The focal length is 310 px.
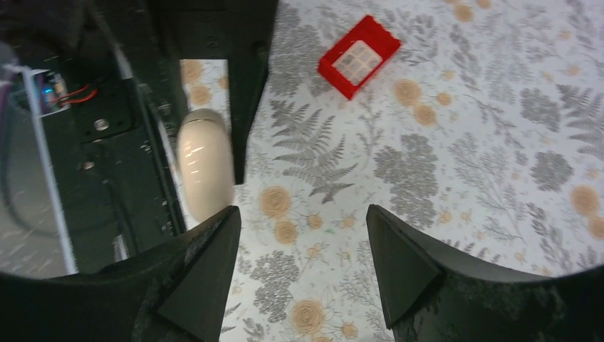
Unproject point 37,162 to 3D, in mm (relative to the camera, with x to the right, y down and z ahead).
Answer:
(-337, -16, 384)

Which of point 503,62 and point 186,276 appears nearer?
point 186,276

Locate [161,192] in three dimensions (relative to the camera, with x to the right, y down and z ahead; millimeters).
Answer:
(-182, 23, 388)

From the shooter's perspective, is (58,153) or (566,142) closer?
(58,153)

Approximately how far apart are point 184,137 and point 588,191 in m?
0.537

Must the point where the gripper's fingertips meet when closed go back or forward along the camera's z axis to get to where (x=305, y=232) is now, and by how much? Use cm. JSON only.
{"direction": "forward", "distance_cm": 24.3}

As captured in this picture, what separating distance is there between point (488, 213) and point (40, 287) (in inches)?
18.39

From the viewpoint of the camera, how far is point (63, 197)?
37.6cm

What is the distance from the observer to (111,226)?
0.376 m

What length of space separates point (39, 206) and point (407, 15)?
55.7 centimetres

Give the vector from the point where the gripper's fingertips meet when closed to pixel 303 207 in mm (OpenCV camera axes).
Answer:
(-1, 24, 248)

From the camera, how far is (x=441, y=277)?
0.068m

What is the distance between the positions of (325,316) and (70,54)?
0.409m

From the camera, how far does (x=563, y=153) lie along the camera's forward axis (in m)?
0.432

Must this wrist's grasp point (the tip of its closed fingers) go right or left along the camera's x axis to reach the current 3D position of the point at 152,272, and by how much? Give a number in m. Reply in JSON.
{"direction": "left", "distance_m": 0.035}

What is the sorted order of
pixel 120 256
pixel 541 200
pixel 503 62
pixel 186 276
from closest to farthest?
pixel 186 276, pixel 120 256, pixel 541 200, pixel 503 62

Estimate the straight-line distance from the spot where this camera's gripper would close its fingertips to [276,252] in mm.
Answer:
253

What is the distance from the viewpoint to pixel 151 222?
0.381 metres

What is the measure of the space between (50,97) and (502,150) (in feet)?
2.012

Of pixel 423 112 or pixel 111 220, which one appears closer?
pixel 111 220

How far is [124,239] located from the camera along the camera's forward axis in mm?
375

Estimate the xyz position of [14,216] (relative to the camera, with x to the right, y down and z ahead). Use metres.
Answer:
(-0.354, 0.051, 0.371)

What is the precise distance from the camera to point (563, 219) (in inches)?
16.41

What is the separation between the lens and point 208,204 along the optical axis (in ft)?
0.460

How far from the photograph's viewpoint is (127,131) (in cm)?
39.6

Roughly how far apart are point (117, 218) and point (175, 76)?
0.303m

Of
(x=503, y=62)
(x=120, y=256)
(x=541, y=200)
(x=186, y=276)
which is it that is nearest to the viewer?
(x=186, y=276)
